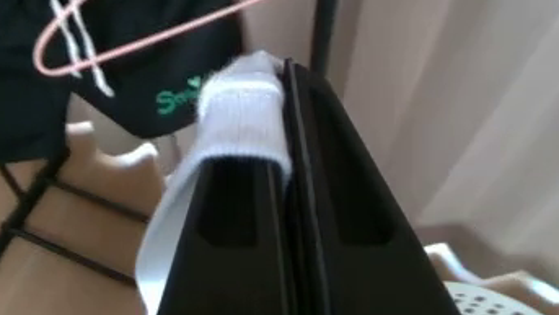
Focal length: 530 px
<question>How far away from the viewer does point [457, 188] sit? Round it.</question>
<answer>1.14 metres</answer>
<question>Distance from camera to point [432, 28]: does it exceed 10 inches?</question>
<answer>yes</answer>
